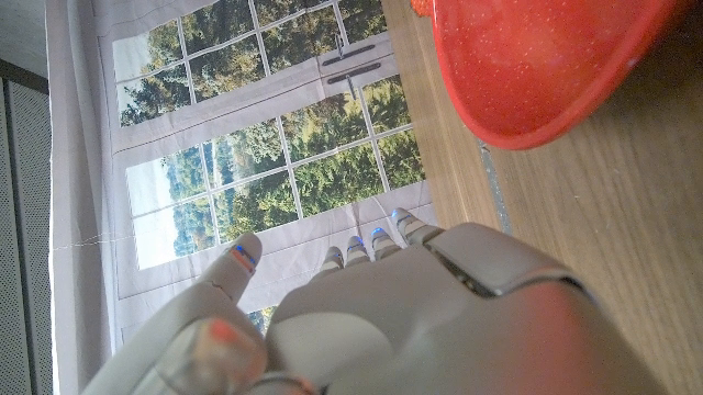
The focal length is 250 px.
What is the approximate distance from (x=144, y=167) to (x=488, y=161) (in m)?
0.717

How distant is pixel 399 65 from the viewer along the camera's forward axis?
529 millimetres

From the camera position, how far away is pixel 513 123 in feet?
0.453

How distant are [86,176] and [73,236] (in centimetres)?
13.5

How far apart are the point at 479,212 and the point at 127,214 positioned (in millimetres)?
732

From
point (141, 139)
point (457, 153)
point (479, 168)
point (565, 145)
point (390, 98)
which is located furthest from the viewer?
point (141, 139)

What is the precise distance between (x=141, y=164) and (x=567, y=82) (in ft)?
2.518

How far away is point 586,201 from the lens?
15.4 cm

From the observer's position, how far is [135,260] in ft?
1.840

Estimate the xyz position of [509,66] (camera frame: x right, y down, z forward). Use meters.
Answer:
(0.109, -0.084, 0.164)

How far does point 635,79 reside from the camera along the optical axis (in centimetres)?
11.5

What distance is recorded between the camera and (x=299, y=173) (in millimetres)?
549

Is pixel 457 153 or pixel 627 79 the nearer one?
pixel 627 79

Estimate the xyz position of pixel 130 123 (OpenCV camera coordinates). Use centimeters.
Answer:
(-53.7, -18.3, 61.1)

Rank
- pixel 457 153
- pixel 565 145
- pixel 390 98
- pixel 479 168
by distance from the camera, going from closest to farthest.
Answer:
pixel 565 145 < pixel 479 168 < pixel 457 153 < pixel 390 98

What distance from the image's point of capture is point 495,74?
0.168 m

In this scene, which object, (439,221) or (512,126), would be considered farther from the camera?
(439,221)

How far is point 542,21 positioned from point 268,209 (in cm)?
50.5

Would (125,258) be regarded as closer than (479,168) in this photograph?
No

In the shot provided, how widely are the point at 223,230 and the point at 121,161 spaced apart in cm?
31.5

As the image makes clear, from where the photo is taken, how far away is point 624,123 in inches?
4.85

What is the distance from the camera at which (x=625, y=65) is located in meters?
0.069

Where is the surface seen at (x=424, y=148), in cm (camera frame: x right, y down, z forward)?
(15.2, -9.7, 47.5)
